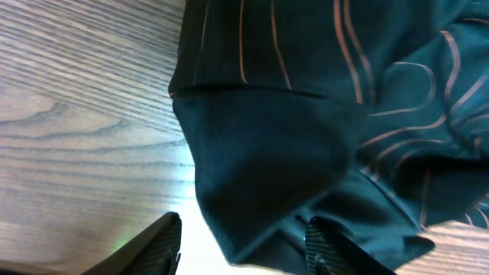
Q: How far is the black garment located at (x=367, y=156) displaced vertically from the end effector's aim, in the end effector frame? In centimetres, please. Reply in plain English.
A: The gripper's vertical error to the black garment, expressed in its own frame, is 0.3 cm up.
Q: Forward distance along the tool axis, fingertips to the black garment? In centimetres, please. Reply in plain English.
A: Ignoring sideways offset, the black garment is ahead of the fingertips along the tool axis by 4.8 cm.
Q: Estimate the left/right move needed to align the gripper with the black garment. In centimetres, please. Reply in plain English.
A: The side offset from the fingertips to the black garment works out to 6.8 cm to the right.
